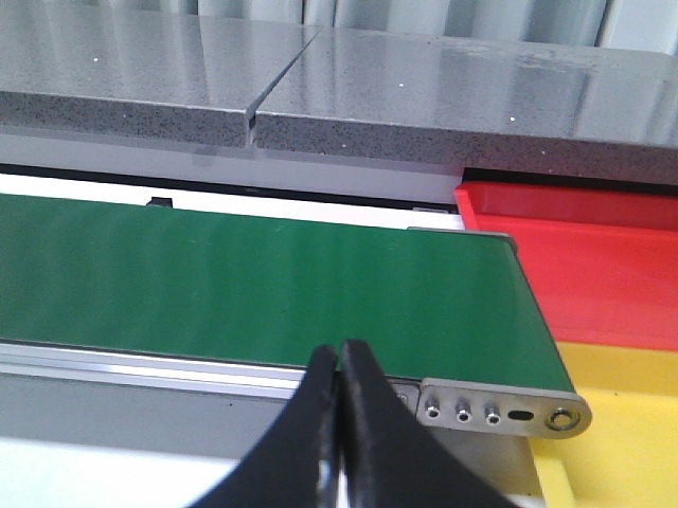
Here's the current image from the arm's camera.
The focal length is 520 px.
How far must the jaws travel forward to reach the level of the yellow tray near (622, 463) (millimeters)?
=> The yellow tray near (622, 463) is 138mm ahead.
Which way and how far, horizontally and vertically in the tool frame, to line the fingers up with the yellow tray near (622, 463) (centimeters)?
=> It's 15.8cm right and 15.1cm down.
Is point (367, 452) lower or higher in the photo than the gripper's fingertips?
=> Point (367, 452) is lower in the photo.
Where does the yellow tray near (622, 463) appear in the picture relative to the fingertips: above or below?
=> The yellow tray near (622, 463) appears below the fingertips in the picture.
